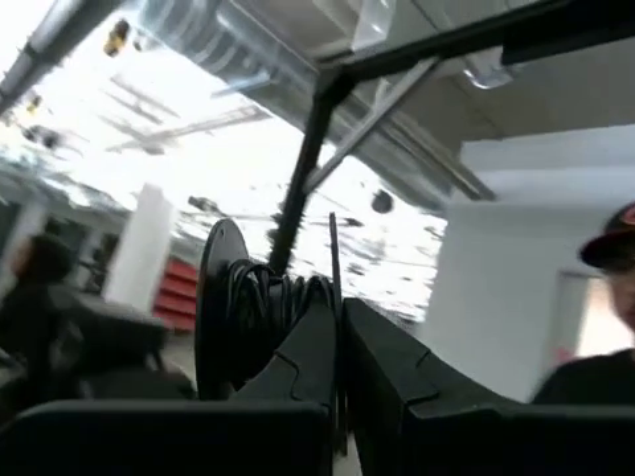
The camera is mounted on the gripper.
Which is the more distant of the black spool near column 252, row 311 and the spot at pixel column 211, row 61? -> The spot at pixel column 211, row 61.
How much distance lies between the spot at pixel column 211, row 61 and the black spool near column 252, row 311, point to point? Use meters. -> 2.758m.
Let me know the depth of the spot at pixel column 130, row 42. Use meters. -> 3.146m.
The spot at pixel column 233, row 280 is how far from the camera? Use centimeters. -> 12.4cm.
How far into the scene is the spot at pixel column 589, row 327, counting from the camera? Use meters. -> 3.240m.
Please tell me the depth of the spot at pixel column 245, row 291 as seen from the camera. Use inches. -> 4.8in.
